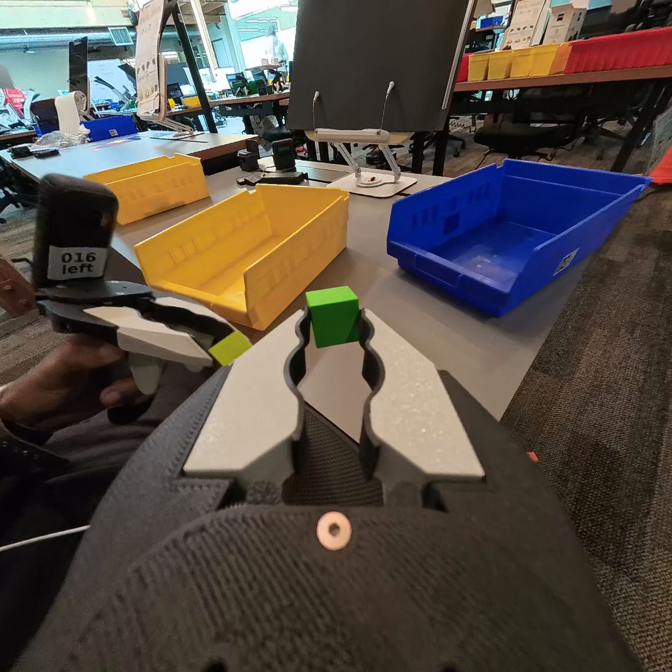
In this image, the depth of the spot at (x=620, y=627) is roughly 59cm.
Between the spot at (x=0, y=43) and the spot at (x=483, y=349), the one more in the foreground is the spot at (x=483, y=349).
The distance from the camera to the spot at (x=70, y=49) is 199cm.
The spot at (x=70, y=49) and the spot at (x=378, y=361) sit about 336cm from each other.
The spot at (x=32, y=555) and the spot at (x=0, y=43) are 723cm apart.
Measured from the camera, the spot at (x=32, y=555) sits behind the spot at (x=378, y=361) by 10cm.
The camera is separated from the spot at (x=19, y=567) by 19cm.
